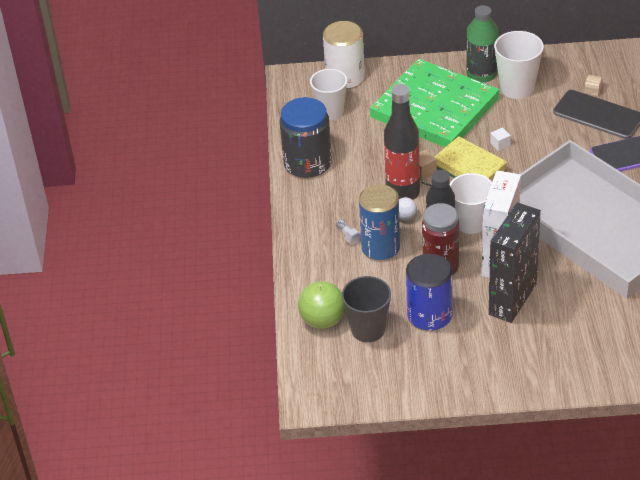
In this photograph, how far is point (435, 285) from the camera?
8.353ft

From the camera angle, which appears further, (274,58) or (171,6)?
(171,6)

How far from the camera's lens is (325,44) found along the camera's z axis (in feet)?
9.864

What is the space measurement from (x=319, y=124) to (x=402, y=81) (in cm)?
28.2

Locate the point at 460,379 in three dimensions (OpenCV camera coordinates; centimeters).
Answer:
(22.1, 21.9, 254.8)

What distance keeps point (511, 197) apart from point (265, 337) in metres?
1.288

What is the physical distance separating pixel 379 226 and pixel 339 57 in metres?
0.459

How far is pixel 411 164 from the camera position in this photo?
2.778m

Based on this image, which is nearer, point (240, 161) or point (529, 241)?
point (529, 241)

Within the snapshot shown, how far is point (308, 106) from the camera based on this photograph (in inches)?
111.87

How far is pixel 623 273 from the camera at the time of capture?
268.4 centimetres

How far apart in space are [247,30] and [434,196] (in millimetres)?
2039

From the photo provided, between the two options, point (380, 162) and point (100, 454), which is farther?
point (100, 454)

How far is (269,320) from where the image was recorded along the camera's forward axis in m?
3.814

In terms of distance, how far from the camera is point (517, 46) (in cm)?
301.3

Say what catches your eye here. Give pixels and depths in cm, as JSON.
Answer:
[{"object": "cube", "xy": [500, 139], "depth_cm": 289.9}]

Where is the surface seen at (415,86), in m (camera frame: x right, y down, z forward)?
(0.178, -0.286, 3.019)

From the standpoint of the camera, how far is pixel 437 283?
2546 mm
